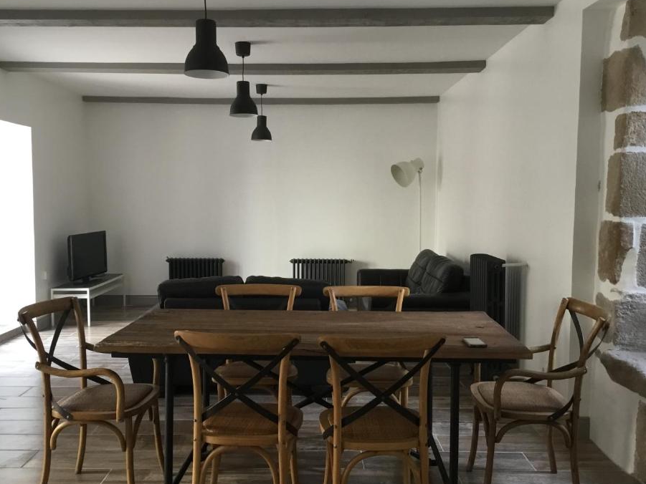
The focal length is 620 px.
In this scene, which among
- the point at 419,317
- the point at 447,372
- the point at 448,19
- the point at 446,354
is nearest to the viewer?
the point at 446,354

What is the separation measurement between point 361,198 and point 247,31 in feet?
12.6

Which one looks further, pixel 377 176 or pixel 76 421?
pixel 377 176

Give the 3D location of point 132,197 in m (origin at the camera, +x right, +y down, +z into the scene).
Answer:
(-2.47, -0.58, 8.04)

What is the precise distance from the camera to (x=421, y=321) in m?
3.12

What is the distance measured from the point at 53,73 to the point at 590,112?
16.0 feet

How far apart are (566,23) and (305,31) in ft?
5.89

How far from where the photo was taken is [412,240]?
8138 mm

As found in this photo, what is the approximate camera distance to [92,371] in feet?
8.38

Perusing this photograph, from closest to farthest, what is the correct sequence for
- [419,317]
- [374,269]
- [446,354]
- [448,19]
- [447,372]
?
[446,354], [419,317], [448,19], [447,372], [374,269]

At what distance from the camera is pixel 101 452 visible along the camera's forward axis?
3.35 metres

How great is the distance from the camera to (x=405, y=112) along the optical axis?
8006 millimetres

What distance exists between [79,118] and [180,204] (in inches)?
63.5

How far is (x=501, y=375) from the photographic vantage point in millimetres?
2640

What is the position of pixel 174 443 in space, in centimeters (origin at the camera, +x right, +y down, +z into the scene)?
(-84, 114, 350)

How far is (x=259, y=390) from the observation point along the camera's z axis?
4.36 meters

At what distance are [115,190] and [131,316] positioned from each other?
5.70ft

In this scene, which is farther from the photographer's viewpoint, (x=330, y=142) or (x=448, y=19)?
(x=330, y=142)

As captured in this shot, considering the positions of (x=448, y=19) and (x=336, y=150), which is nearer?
(x=448, y=19)

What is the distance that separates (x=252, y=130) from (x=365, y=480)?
223 inches

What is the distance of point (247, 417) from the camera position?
102 inches

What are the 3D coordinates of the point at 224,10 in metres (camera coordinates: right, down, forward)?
(-0.63, -1.48, 3.97)

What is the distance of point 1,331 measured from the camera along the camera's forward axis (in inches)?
239
